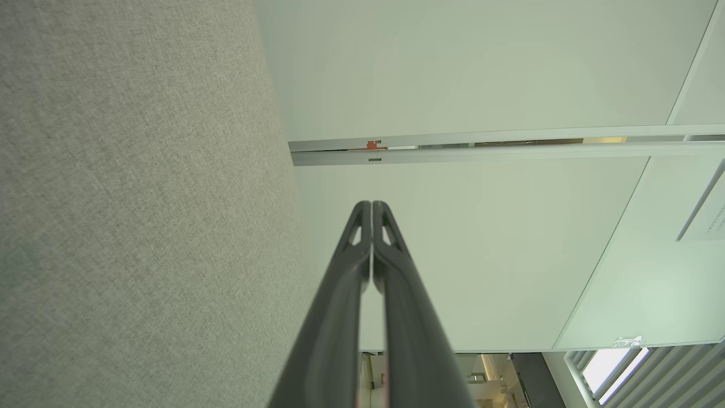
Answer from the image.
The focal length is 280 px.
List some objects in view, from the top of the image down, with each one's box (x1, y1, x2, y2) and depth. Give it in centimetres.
1. white partition panel: [255, 0, 716, 141]; 63.8 cm
2. white partition panel: [295, 157, 647, 351]; 93.2 cm

